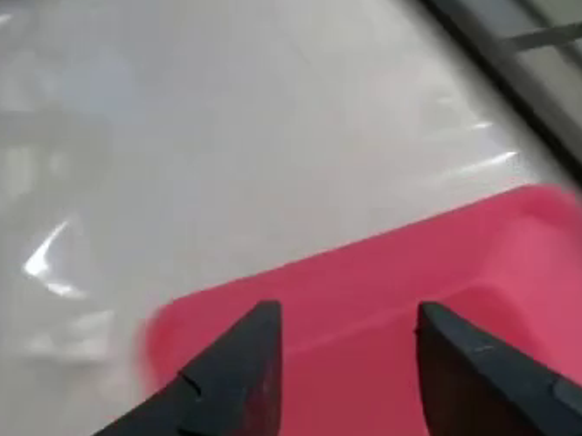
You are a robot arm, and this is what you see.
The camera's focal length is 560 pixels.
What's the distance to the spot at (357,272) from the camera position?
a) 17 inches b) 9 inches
b) 9 inches
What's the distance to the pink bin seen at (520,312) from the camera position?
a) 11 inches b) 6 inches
a) 11 inches
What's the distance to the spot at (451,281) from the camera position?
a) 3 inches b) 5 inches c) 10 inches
c) 10 inches
